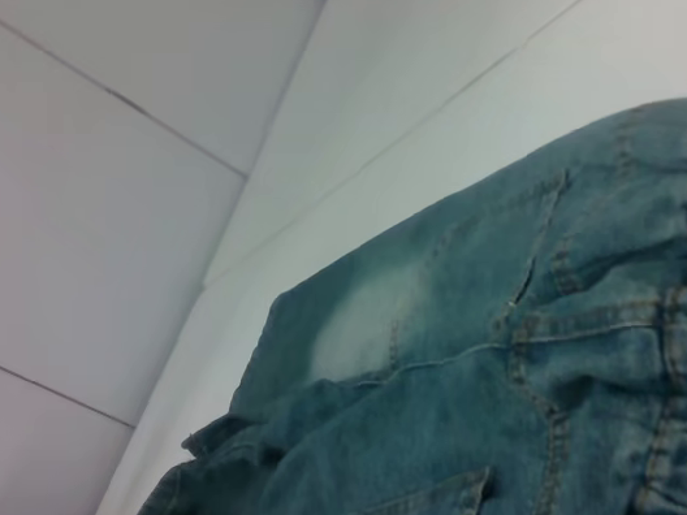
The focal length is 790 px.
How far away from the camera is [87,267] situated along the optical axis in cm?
100.5

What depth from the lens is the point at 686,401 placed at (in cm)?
27.2

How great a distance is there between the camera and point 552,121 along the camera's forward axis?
46.7 centimetres

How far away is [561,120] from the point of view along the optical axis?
18.08 inches

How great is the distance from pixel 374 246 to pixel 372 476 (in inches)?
8.48

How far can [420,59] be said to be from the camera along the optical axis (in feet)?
2.450

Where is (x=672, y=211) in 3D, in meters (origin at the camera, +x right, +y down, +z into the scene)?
(0.134, -0.019, 0.321)

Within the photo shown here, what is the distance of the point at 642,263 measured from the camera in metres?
0.320

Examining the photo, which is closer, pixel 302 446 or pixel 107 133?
pixel 302 446

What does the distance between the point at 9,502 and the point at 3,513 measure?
0.012m

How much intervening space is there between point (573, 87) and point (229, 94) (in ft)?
2.580

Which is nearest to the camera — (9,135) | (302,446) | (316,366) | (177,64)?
(302,446)

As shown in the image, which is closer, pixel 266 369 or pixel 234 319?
pixel 266 369

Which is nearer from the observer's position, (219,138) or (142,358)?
(142,358)

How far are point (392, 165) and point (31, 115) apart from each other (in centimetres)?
56.4

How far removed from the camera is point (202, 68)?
1165 mm

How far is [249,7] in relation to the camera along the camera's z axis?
1.237m

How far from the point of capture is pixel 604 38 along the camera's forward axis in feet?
1.535

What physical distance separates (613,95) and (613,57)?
0.110 ft

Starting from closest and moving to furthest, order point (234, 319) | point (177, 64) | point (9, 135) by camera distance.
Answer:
point (234, 319) → point (9, 135) → point (177, 64)

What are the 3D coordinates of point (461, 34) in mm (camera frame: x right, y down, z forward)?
(102, -193, 687)

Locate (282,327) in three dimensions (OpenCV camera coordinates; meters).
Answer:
(-0.052, 0.060, 0.675)

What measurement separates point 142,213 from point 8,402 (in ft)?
0.951
